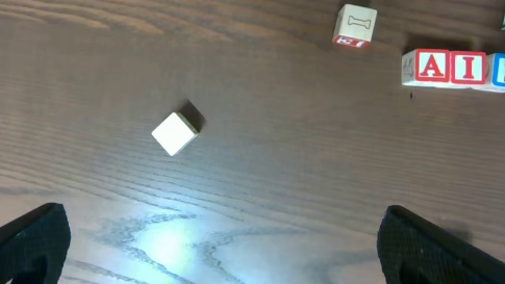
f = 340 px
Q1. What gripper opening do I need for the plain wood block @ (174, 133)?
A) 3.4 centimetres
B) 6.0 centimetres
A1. A

